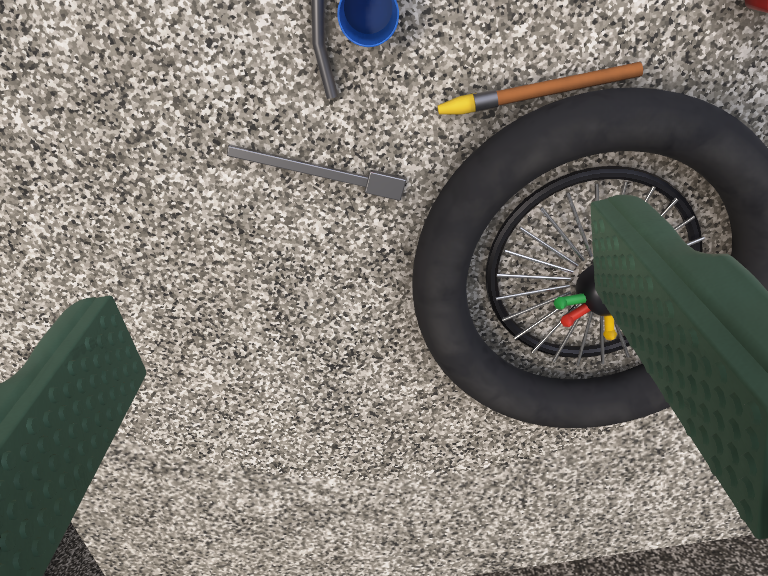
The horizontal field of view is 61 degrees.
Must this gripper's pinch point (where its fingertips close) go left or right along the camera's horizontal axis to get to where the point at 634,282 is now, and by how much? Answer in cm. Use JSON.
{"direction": "right", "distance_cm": 5.0}

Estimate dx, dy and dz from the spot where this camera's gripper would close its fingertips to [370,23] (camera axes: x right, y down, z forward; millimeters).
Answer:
(-8, -279, 544)

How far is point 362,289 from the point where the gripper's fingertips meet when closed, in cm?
71.4

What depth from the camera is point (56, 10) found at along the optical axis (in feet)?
2.249

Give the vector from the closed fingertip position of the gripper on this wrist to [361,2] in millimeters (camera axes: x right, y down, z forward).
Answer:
(-17, -297, 534)

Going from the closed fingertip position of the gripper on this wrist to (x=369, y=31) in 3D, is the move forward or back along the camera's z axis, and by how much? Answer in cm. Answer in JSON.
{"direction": "forward", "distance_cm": 54.8}

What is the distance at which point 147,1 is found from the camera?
0.683 m

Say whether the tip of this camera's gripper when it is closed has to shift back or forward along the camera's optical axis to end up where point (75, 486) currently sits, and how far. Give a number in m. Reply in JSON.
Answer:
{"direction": "back", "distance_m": 0.027}

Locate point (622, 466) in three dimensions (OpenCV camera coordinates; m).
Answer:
(0.374, 0.280, 1.029)

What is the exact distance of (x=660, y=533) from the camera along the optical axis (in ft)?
3.636

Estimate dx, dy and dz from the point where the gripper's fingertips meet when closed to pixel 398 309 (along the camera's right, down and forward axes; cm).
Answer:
(2.6, 2.8, 73.0)

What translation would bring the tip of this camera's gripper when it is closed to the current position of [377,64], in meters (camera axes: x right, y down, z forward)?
(-0.001, -0.246, 0.573)

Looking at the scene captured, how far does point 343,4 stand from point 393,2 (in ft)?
0.174

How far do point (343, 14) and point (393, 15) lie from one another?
0.052 m

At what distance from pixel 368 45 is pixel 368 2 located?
0.061 meters

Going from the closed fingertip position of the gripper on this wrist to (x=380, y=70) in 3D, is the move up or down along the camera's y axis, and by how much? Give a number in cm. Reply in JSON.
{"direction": "up", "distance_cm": 24.1}

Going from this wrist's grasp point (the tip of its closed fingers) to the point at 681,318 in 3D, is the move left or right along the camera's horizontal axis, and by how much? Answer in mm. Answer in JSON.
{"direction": "right", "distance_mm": 51}

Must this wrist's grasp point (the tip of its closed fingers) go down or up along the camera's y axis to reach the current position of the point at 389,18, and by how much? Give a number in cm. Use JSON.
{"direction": "up", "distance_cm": 28.4}

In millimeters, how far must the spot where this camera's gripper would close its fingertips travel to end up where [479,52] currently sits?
635

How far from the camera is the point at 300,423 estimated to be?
0.971 meters
